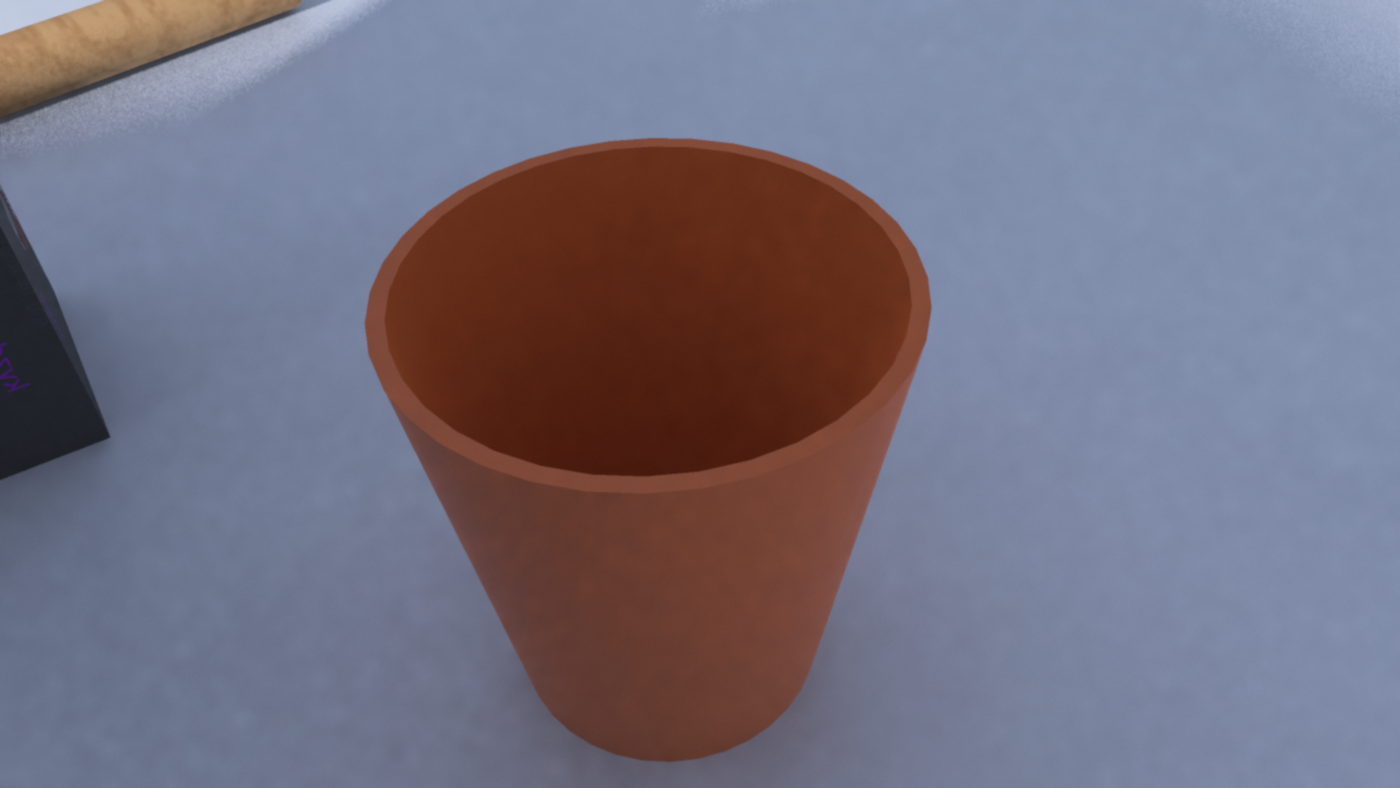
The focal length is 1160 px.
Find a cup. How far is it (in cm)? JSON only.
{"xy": [646, 374], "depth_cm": 24.2}
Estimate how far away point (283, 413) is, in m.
0.297
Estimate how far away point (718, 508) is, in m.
0.157
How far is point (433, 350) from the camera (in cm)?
20.0
